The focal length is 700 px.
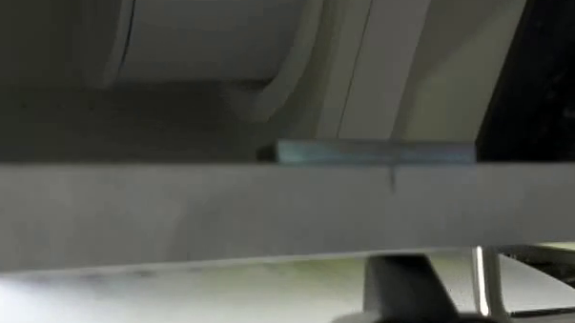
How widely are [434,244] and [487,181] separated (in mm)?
19

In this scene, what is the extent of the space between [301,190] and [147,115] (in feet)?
1.953

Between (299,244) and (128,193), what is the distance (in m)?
0.037

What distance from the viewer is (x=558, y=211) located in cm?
17.3

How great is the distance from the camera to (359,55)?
0.518 metres

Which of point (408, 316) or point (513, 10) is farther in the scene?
point (513, 10)

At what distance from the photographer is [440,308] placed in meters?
0.138

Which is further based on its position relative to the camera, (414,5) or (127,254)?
(414,5)

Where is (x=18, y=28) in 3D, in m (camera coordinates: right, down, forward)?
(-0.266, -0.131, 0.700)

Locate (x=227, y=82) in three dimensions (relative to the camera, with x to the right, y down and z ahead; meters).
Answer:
(-0.051, -0.066, 0.596)

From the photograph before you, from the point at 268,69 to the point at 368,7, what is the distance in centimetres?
8.9

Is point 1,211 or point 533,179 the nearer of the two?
point 1,211

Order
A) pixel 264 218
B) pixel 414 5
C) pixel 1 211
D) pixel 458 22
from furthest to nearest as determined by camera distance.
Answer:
pixel 458 22 > pixel 414 5 > pixel 264 218 > pixel 1 211

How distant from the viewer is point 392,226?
0.500 feet

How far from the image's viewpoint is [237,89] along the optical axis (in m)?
0.589

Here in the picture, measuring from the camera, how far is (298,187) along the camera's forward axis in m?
0.142

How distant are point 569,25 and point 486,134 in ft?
0.580

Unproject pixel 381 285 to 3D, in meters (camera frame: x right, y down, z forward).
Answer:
(0.020, 0.027, 0.151)

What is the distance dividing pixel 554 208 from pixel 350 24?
353 mm

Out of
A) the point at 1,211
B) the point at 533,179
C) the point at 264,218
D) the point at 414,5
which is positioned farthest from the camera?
the point at 414,5

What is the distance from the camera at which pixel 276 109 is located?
55.3cm

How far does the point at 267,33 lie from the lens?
52.3 centimetres

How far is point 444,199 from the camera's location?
0.517ft
